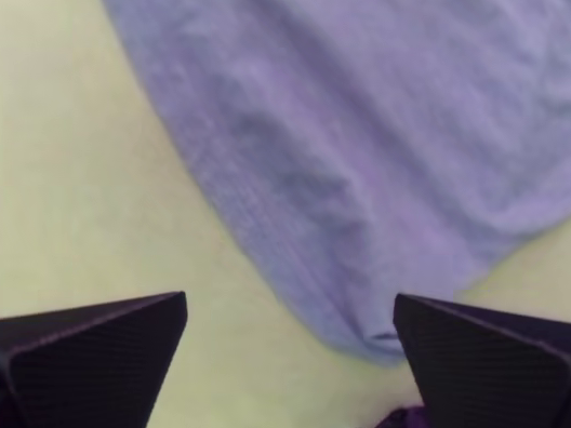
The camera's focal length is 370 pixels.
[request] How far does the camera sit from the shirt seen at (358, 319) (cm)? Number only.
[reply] 20.6
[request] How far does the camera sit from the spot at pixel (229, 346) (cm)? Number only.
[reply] 20.2
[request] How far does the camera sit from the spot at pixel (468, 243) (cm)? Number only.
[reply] 20.1
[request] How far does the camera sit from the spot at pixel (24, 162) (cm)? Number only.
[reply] 16.0
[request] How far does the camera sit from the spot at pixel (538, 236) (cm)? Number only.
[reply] 20.7
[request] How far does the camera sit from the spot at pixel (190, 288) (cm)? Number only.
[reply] 18.9
